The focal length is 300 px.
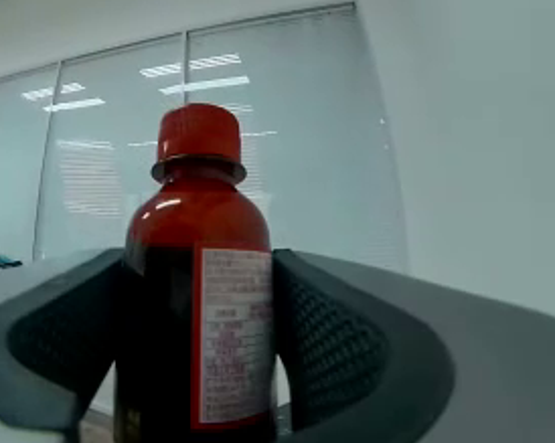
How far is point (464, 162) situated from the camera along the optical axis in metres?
1.232

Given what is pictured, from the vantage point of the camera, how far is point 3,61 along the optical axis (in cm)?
193.4

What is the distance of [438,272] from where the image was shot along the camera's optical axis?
145.2cm

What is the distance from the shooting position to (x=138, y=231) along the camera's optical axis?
101mm

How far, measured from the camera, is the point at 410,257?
154.3 cm

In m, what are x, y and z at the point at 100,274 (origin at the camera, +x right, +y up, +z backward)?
(-0.054, -0.020, -0.090)

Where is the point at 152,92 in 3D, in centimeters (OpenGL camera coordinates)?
(-82.3, 83.0, -178.5)

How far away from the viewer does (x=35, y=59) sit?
1880 mm

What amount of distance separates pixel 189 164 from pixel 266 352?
0.070 metres

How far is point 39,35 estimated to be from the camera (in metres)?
1.884

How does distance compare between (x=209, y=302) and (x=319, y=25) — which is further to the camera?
(x=319, y=25)

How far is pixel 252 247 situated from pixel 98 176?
2.140 m

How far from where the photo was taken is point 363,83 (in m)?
1.566

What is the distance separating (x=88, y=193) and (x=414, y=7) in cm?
236.8

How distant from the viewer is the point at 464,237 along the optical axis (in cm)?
128.1

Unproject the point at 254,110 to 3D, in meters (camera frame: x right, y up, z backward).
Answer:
(-0.120, 0.626, -1.675)

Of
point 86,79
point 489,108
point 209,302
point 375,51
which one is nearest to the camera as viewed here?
point 209,302

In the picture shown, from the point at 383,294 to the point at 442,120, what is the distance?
154.6 centimetres

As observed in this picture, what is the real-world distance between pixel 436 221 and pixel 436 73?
27.39 inches

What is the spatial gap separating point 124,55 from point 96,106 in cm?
44.9

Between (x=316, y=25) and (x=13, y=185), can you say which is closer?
(x=316, y=25)

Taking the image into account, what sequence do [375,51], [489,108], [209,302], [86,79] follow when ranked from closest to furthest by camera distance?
[209,302] → [489,108] → [375,51] → [86,79]
